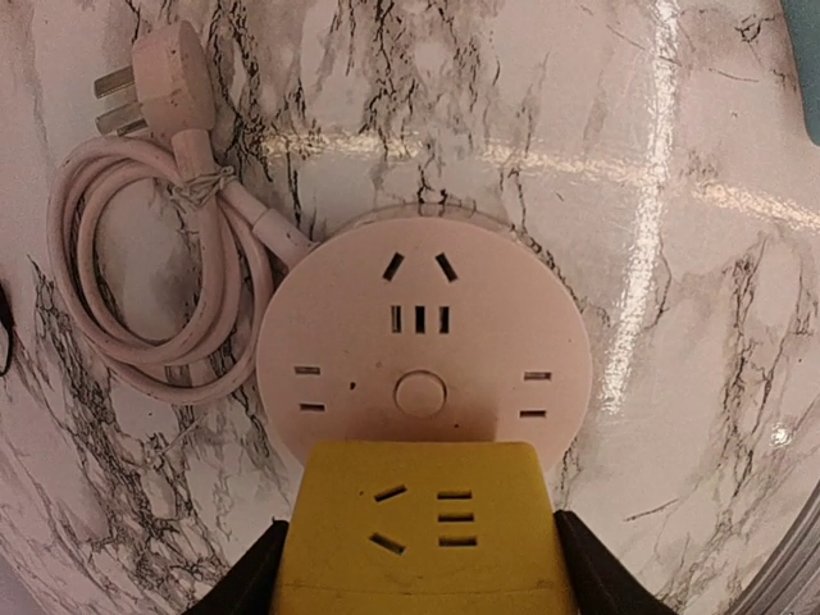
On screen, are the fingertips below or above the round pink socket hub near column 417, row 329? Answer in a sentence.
In the image, the fingertips are below the round pink socket hub near column 417, row 329.
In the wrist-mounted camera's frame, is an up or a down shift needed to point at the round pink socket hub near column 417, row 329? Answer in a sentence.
Go up to aim at the round pink socket hub near column 417, row 329.
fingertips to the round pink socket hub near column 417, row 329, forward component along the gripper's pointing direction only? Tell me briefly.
About 41 millimetres.
